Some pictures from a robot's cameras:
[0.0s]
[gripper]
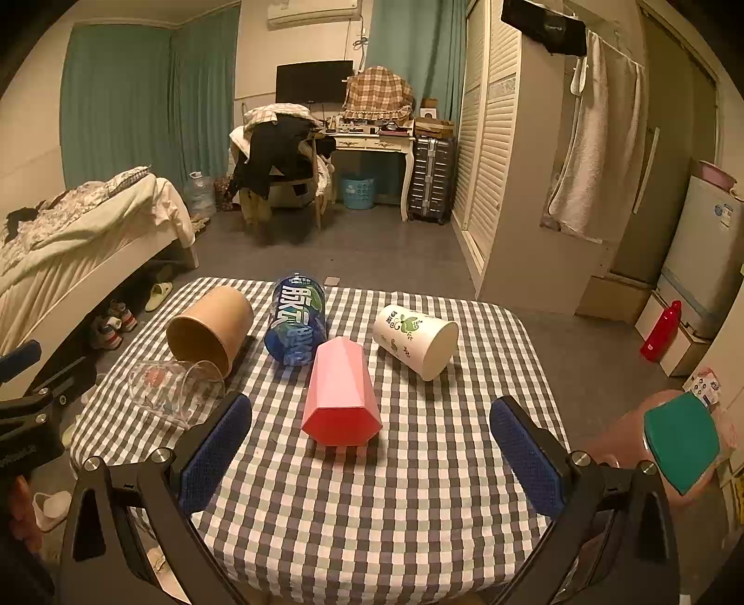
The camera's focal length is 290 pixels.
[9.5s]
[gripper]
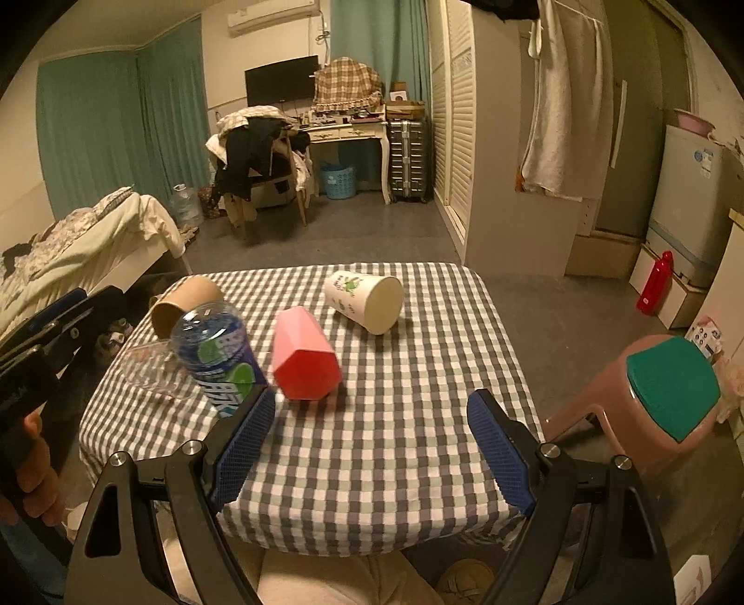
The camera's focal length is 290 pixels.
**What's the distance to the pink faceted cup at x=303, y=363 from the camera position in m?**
0.251

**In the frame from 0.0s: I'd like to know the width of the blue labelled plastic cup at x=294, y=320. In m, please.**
0.062

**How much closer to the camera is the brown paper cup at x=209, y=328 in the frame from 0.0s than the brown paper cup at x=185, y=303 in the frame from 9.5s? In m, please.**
0.046

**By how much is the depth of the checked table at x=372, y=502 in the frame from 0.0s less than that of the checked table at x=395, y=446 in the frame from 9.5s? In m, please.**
0.033

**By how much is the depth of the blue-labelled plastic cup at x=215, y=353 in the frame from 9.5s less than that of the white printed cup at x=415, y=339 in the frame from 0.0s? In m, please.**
0.086

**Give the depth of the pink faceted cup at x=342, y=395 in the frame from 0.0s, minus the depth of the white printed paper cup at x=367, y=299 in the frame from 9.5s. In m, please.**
-0.088

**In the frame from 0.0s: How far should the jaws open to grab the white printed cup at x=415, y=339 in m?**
0.059

